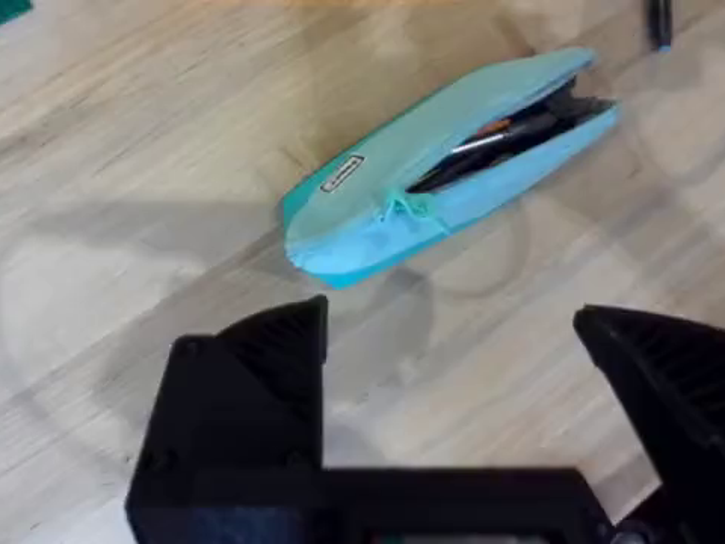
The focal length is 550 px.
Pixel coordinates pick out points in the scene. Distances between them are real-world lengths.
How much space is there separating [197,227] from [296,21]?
160 mm

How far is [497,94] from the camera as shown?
0.344 metres

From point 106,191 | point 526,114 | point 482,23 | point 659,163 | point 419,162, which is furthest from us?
point 659,163

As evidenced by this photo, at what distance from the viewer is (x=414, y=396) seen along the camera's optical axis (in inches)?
16.37

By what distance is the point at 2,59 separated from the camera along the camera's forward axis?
12.98 inches

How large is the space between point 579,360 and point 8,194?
1.424ft

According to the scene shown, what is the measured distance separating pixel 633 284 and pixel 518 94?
0.219 m

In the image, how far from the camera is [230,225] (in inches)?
14.67

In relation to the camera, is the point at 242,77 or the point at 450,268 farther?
the point at 450,268

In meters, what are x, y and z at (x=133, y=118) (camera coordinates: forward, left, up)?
(0.353, 0.150, 0.101)

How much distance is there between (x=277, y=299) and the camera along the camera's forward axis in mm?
382

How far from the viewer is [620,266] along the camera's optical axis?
47.0cm

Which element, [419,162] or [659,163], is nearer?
[419,162]

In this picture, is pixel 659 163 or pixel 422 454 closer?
pixel 422 454

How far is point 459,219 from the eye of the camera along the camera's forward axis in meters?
0.332

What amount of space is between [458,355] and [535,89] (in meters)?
0.196

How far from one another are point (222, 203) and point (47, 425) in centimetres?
18.2

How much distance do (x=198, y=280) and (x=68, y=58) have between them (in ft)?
0.535

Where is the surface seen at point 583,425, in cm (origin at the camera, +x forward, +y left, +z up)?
(46.1, -18.0, -12.5)

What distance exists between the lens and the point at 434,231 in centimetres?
32.8

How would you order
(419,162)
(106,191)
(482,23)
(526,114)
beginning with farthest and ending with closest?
(482,23) → (526,114) → (106,191) → (419,162)

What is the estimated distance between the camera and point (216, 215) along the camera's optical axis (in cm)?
37.0

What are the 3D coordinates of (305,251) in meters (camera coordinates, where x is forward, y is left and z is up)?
(0.344, 0.036, 0.013)
